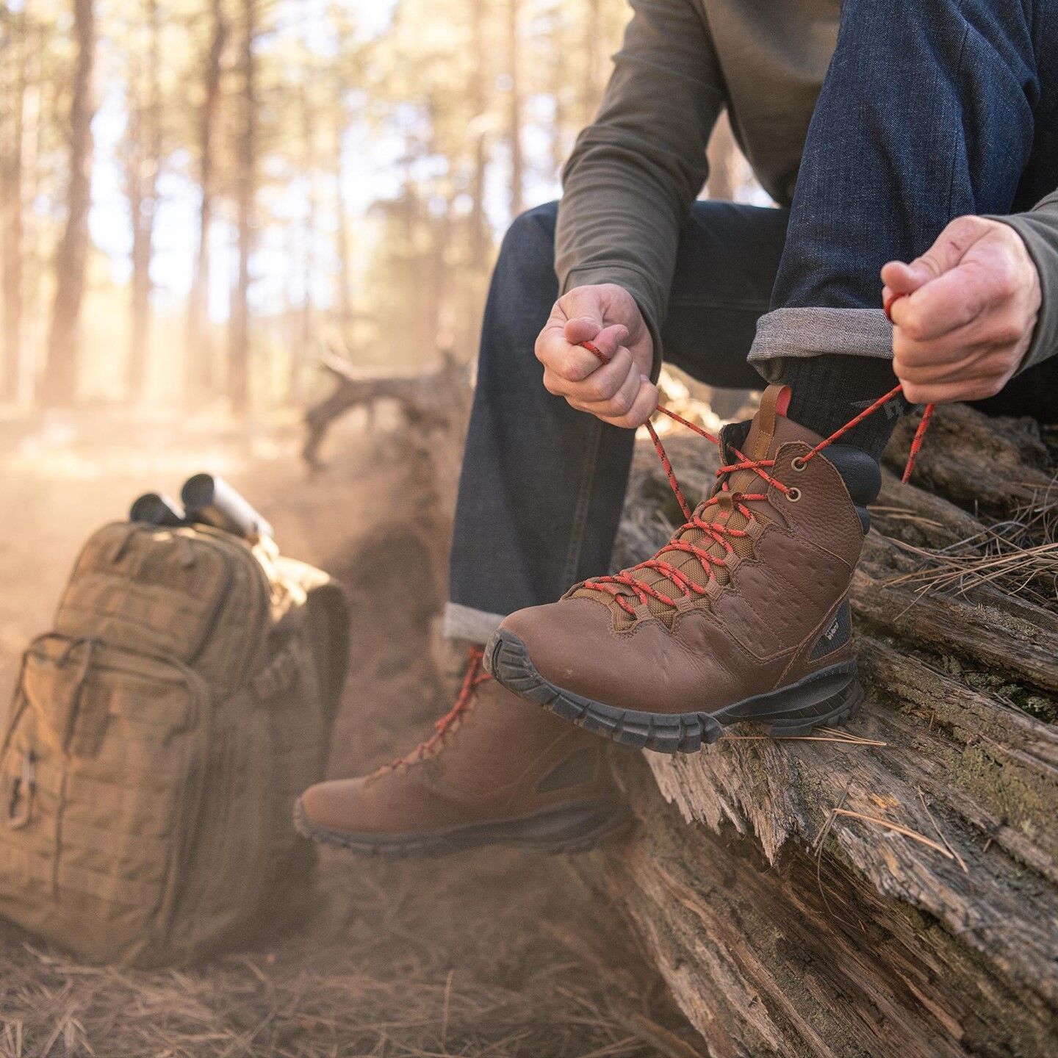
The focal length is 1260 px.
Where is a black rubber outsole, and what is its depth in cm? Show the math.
Position in the image: (680, 727)
Endpoints: (487, 670), (855, 714)
Span in pixels = √((855 − 487)² + (714 − 670)²) = 371 px
Real span ≈ 28.4 cm
Depth = focal length × real span / span in pixels = 1260 × 28.4 / 371 = 96.5 cm
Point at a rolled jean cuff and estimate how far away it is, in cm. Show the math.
Position in the image: (818, 336)
Endpoints: (752, 345), (892, 328)
Span in pixels = √((892 − 752)² + (345 − 328)²) = 141 px
Real span ≈ 10.5 cm
Depth = focal length × real span / span in pixels = 1260 × 10.5 / 141 = 93.8 cm
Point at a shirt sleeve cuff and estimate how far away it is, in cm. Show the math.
Position in the image: (634, 289)
Endpoints: (586, 264), (660, 331)
Span in pixels = √((660 − 586)² + (331 − 264)²) = 100 px
Real span ≈ 8.8 cm
Depth = focal length × real span / span in pixels = 1260 × 8.8 / 100 = 110.9 cm
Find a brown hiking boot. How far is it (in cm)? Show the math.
Position in the image: (716, 605)
Endpoints: (564, 716), (878, 478)
Span in pixels = √((878 − 564)² + (716 − 478)²) = 394 px
Real span ≈ 30.8 cm
Depth = focal length × real span / span in pixels = 1260 × 30.8 / 394 = 98.5 cm
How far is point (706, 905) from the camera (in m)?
1.119
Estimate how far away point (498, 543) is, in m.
1.201
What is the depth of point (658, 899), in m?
1.188
